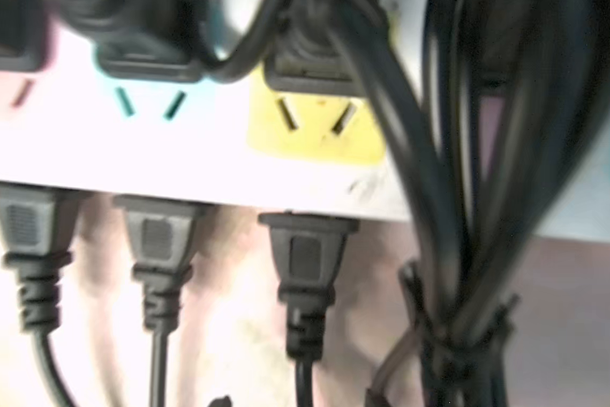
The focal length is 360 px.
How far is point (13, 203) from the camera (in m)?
0.106
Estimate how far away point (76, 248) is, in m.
0.133
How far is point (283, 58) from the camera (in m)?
0.085
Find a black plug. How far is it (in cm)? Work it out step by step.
Location: (306, 238)
Edges: (295, 360), (309, 215)
Span in the image = √((309 − 295)² + (360 − 215)²) = 146 px
True span ≈ 4.0 cm
Distance from the camera = focal length × true span / span in the image = 360 × 4.0 / 146 = 9.9 cm
